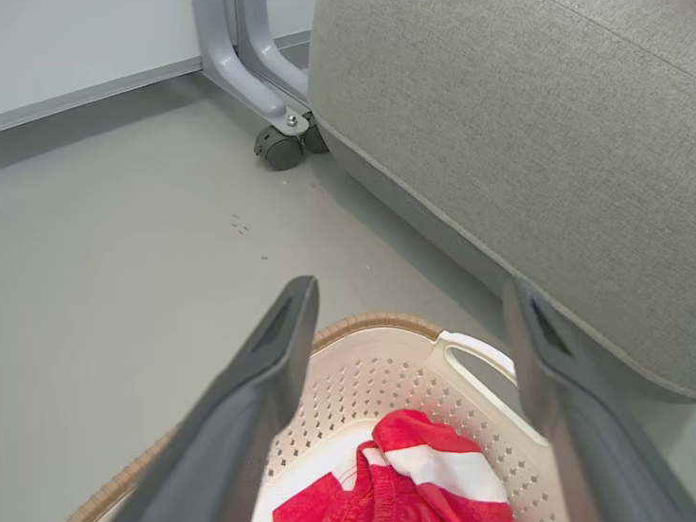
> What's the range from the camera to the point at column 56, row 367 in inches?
18.1 in.
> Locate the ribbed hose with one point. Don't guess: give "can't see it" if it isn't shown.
can't see it
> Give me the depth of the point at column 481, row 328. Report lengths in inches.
20.8 in.
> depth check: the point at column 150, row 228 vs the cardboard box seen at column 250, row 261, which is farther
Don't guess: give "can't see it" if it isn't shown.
can't see it
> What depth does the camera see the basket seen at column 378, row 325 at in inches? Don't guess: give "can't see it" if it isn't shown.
13.5 in.
